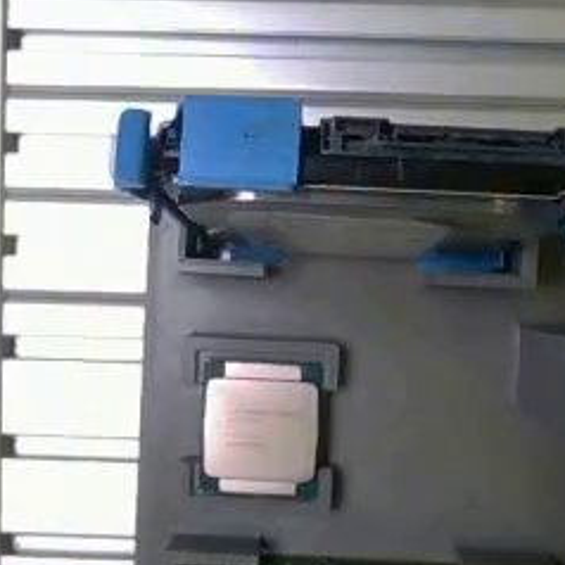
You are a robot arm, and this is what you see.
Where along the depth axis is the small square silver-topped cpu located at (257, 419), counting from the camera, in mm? About 347mm.
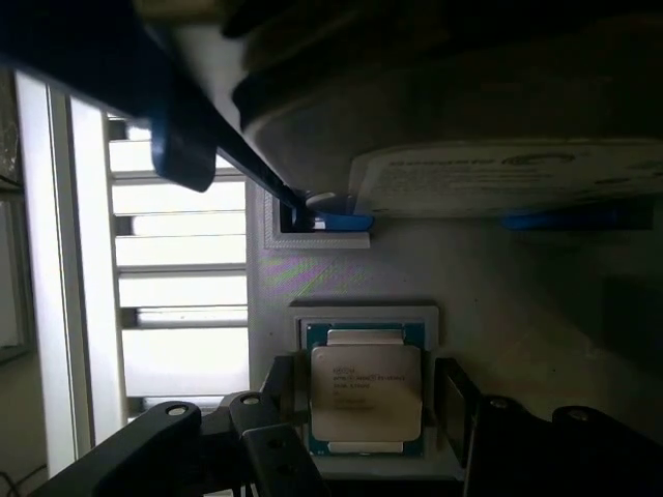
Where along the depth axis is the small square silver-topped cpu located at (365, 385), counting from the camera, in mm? About 153mm.
